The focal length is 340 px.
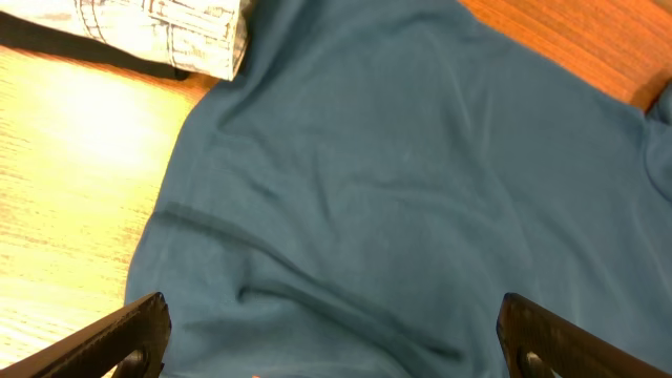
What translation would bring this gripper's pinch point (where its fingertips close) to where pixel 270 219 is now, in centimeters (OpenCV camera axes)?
(-5.4, -0.9, 19.2)

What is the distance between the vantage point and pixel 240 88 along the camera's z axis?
0.281 m

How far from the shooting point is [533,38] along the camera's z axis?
35.2cm

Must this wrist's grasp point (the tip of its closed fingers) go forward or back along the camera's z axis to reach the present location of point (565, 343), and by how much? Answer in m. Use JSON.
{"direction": "back", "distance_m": 0.027}

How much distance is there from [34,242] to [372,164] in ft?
0.878

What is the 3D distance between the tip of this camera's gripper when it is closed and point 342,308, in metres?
0.219

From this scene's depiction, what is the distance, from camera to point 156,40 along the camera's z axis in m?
0.213

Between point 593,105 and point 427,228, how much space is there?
0.790 ft

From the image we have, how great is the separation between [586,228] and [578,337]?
0.377 metres

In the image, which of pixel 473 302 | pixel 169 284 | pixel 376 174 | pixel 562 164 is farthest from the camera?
pixel 562 164

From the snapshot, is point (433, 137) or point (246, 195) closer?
point (246, 195)

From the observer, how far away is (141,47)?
0.216m

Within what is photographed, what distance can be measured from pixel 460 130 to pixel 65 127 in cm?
33.2

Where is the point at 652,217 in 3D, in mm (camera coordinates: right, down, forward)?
(369, 33, 393)

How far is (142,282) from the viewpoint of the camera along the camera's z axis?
263mm

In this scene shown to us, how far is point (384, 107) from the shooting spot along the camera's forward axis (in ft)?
1.023

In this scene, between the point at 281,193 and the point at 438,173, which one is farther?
the point at 438,173

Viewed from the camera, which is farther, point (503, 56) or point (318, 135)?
point (503, 56)

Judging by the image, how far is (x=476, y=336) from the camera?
13.20 inches

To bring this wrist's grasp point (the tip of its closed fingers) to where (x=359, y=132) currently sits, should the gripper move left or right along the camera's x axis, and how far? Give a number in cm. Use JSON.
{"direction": "right", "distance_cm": 2.2}

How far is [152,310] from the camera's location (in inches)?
3.41

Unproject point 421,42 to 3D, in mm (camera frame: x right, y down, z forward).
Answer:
(81, -139, 321)

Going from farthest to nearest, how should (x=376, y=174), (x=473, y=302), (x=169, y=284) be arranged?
(x=473, y=302), (x=376, y=174), (x=169, y=284)

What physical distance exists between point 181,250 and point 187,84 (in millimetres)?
132

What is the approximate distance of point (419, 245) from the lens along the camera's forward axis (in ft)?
1.051

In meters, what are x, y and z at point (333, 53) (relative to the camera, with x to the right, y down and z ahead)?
(-0.003, -0.121, 0.300)

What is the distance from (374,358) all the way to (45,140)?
0.319m
